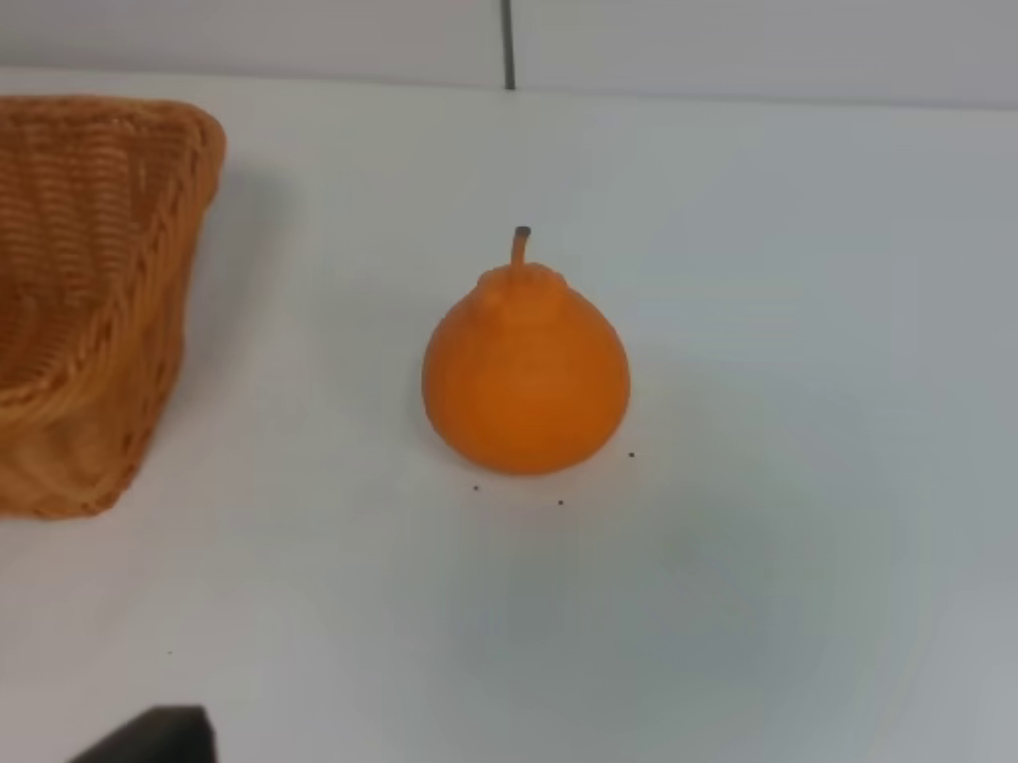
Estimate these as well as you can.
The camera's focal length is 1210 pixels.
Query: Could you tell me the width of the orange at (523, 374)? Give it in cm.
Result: Roughly 8.1 centimeters.
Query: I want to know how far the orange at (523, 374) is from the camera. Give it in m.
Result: The depth is 0.466 meters.
